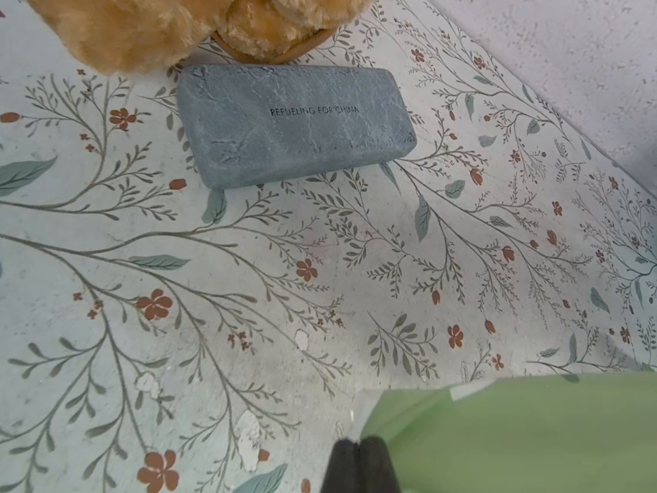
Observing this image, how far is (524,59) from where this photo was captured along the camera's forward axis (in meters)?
0.468

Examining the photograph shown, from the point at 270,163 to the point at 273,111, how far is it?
0.112 feet

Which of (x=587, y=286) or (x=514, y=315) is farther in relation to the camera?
(x=587, y=286)

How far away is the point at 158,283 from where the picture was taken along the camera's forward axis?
0.753 ft

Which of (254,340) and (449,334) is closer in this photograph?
(254,340)

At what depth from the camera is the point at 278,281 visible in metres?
0.257

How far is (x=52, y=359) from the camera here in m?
0.202

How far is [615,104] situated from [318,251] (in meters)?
0.462

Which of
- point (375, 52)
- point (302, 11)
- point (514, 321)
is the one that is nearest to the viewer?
point (302, 11)

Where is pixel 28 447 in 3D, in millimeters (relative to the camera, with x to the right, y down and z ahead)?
(-130, 82, 188)

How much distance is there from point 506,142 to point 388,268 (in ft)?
0.708

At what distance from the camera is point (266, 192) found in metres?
0.273

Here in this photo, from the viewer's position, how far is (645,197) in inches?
19.36

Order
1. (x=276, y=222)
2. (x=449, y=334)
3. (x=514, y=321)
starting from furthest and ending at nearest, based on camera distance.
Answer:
(x=514, y=321)
(x=449, y=334)
(x=276, y=222)

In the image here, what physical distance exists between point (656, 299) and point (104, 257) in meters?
0.549

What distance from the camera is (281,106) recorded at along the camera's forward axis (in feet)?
0.840

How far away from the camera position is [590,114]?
19.28 inches

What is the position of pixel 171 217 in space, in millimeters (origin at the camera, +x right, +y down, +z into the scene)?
(-91, -16, 243)

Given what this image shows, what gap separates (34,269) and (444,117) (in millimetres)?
331

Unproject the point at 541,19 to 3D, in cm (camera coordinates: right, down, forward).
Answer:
(24.9, -24.9, 42.7)

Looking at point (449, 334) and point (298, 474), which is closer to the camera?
point (298, 474)

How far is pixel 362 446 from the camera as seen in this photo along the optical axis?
89mm

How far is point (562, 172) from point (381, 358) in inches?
12.60
